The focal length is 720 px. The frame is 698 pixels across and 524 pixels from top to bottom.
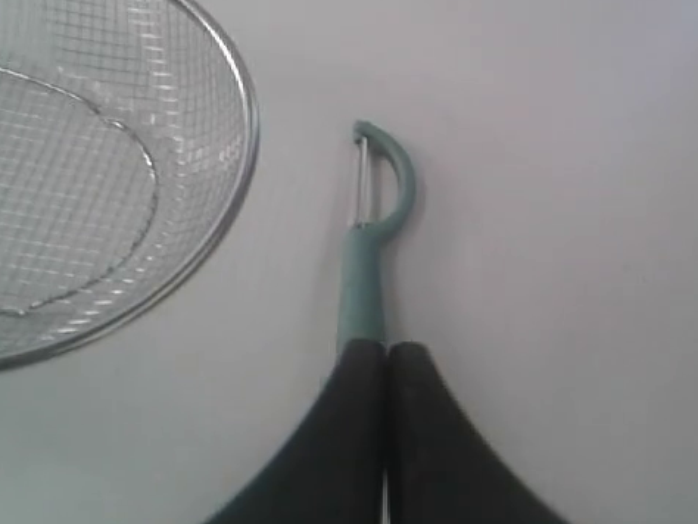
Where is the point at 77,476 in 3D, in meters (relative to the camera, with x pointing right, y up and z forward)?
(-0.106, -0.084, 0.302)

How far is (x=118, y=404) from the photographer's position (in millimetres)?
314

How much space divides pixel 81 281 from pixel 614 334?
24.4 cm

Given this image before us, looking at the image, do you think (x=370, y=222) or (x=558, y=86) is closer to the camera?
(x=370, y=222)

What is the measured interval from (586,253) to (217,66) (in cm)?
19.8

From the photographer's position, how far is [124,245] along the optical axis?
0.34 metres

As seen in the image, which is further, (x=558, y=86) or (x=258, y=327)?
(x=558, y=86)

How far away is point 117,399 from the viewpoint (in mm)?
315

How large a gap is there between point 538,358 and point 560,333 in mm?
17

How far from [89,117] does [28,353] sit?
0.498ft

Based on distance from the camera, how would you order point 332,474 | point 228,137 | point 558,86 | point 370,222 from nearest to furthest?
1. point 332,474
2. point 228,137
3. point 370,222
4. point 558,86

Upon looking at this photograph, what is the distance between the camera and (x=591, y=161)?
0.38 meters

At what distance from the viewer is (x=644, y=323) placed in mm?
342

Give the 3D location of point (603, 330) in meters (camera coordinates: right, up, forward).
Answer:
(0.119, -0.032, 0.340)

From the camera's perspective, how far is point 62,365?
319 mm

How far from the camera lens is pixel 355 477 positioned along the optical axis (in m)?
0.08

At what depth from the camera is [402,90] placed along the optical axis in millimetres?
391

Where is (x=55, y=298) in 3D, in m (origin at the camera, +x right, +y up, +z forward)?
(-0.128, -0.015, 0.329)

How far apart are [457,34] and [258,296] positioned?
195 mm

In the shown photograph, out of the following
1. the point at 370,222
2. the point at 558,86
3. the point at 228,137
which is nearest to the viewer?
the point at 228,137

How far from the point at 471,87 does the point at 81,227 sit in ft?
0.70

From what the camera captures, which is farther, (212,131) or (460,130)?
(460,130)

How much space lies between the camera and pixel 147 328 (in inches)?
12.91
